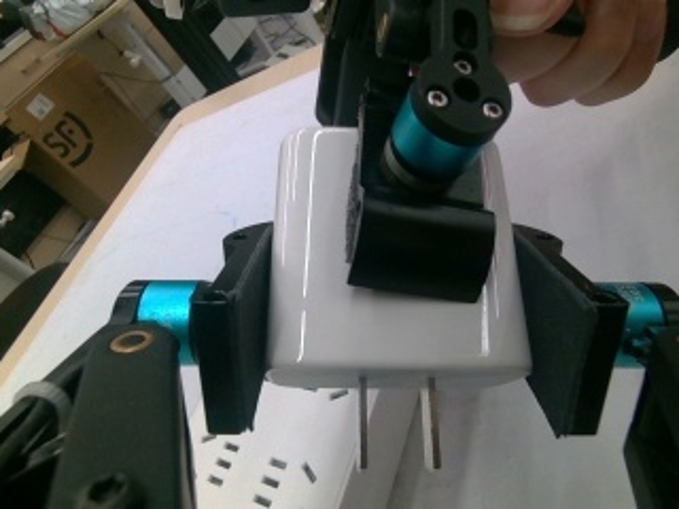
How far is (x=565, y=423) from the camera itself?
0.077 m

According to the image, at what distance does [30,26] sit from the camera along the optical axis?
8.141ft

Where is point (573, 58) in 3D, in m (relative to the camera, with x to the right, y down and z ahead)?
(0.068, -0.056, 0.131)

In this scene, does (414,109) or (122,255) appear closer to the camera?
(414,109)

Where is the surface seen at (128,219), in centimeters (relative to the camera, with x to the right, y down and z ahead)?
(-21.4, -3.5, 46.9)

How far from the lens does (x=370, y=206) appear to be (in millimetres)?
78

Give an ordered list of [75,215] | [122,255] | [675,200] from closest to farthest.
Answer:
[675,200] < [122,255] < [75,215]

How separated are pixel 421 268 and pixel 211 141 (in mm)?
456

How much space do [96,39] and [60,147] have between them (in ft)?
2.325

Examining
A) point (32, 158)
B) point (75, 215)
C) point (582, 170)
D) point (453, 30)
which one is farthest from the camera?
point (75, 215)

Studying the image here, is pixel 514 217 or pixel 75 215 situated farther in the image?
pixel 75 215

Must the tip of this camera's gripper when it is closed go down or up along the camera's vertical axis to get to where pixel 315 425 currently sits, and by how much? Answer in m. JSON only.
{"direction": "down", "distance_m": 0.055}

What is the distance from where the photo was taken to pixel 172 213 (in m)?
0.423

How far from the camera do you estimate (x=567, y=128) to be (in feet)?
0.787

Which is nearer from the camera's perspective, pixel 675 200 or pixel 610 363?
pixel 610 363

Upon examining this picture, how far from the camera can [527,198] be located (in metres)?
0.224

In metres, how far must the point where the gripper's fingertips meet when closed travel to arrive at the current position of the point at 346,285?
0.028

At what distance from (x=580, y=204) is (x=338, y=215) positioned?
157 mm

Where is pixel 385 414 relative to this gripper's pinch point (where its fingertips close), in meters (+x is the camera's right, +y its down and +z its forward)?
(0.005, 0.050, 0.052)

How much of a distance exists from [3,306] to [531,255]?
4.773 ft

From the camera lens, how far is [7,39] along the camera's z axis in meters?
2.534

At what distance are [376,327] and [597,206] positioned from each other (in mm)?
162

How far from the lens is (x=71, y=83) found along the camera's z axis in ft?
8.123

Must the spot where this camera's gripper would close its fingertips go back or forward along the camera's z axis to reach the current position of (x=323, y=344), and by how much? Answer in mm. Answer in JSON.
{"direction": "back", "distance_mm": 31}

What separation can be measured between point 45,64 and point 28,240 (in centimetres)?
100.7

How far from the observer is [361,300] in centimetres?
8.6

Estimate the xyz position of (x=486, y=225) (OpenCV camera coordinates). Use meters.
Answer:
(0.025, -0.005, 0.078)
